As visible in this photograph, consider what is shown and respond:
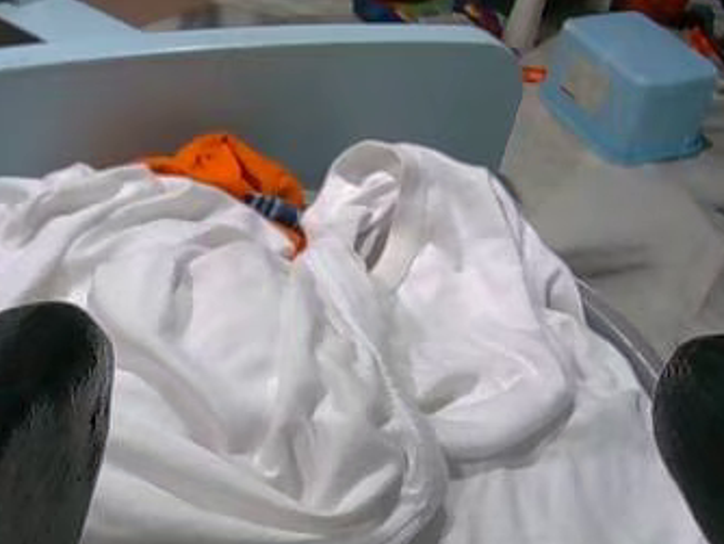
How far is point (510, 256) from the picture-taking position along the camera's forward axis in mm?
438

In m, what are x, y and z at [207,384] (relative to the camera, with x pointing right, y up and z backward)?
(-0.049, -0.036, -0.277)

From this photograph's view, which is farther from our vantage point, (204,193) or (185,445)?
(204,193)

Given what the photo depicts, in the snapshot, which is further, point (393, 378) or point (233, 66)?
point (233, 66)

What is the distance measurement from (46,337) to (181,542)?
0.178m

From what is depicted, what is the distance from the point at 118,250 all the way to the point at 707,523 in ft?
0.903

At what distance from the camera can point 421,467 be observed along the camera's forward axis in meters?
0.292

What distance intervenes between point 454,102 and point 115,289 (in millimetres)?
301

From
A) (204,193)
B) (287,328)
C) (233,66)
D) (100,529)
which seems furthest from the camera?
(233,66)

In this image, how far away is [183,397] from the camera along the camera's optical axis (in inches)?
10.82

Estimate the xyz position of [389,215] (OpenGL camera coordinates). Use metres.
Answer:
(0.013, 0.028, -0.448)

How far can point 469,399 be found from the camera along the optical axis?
13.43 inches

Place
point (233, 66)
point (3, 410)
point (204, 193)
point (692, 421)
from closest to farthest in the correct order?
point (3, 410), point (692, 421), point (204, 193), point (233, 66)

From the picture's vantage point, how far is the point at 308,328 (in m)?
0.306

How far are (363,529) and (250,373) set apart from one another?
0.061 metres

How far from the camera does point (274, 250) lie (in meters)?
0.362

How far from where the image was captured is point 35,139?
0.455m

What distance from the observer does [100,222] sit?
0.357 meters

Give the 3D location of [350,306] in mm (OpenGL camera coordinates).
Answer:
(-5, -13, -333)

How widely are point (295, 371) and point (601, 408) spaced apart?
144 mm

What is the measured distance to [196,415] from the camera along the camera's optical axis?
0.891ft

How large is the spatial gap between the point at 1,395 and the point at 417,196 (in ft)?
1.264

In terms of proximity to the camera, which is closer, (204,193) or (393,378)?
(393,378)
